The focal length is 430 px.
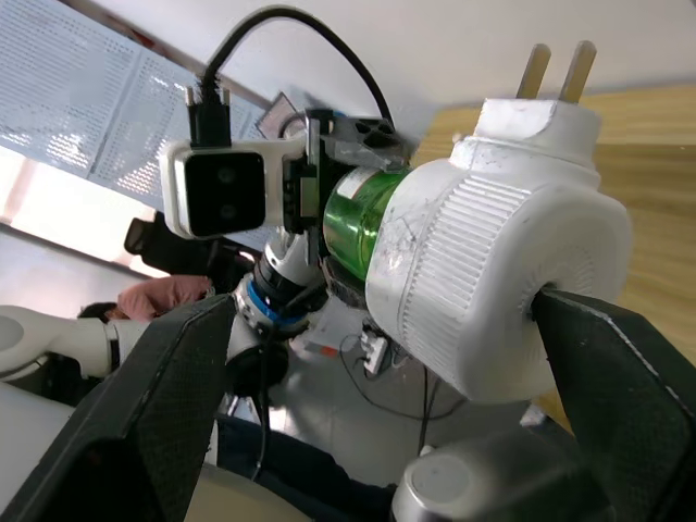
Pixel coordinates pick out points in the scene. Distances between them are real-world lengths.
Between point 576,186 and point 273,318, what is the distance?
0.29 m

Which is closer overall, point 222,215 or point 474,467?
point 222,215

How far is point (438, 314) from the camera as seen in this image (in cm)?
10.0

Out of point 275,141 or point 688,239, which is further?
point 688,239

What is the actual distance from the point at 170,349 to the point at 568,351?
76 mm

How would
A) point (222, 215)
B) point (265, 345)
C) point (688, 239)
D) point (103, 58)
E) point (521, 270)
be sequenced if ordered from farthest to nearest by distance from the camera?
point (103, 58)
point (265, 345)
point (688, 239)
point (222, 215)
point (521, 270)

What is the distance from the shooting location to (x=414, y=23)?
1.651 feet

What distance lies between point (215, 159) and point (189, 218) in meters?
0.03

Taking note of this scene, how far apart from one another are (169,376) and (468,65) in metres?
0.58

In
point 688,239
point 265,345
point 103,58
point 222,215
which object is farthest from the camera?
point 103,58

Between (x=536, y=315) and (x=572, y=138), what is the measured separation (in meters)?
0.04

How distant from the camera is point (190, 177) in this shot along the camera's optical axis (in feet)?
0.63

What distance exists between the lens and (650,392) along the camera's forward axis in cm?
6.3

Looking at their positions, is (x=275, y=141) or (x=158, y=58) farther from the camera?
(x=158, y=58)

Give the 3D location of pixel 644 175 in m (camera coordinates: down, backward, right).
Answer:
(-0.073, -0.345, 0.244)

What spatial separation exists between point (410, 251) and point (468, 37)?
46.4 cm

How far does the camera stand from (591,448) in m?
0.08

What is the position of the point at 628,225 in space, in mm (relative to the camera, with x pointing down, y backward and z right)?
(-9, -103, 69)

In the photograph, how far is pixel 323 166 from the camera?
0.21 m

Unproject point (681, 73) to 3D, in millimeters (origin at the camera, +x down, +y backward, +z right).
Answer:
(-170, -370, 295)

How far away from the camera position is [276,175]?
218mm

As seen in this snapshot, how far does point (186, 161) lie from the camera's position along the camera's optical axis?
0.19 meters

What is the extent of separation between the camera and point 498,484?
40.5cm
